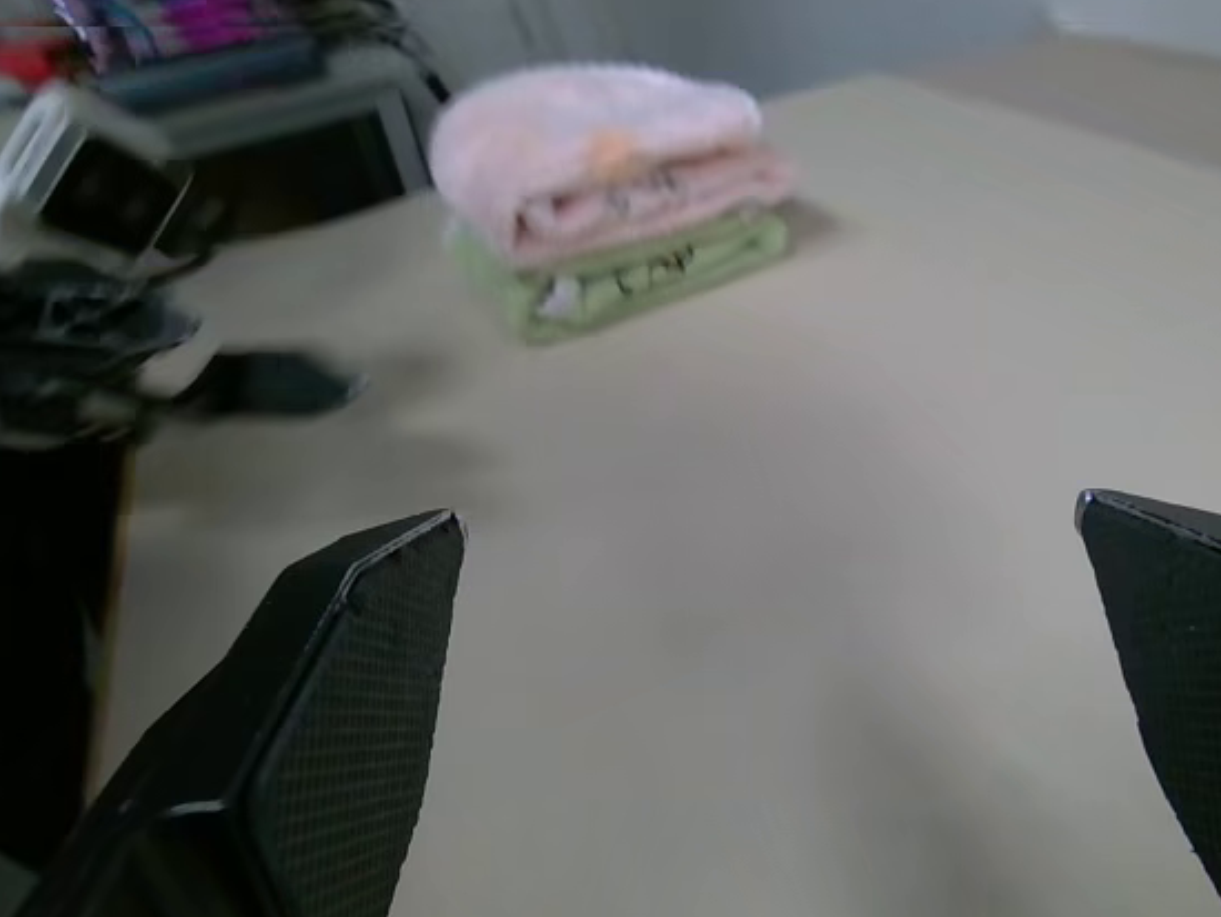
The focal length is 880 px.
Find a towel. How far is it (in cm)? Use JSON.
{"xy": [562, 163], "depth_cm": 39.8}
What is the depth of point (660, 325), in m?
0.45
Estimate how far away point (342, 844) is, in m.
0.07
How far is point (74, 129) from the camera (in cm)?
27.8
